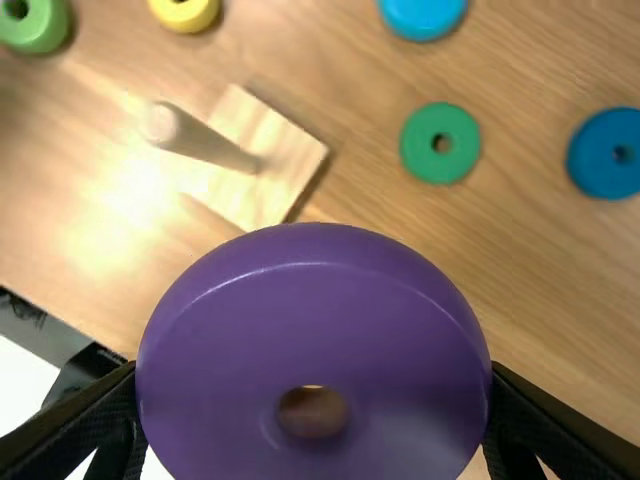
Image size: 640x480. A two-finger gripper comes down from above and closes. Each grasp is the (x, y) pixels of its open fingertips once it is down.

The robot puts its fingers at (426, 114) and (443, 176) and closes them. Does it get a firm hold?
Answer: No

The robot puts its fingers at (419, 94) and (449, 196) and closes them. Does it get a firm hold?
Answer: Yes

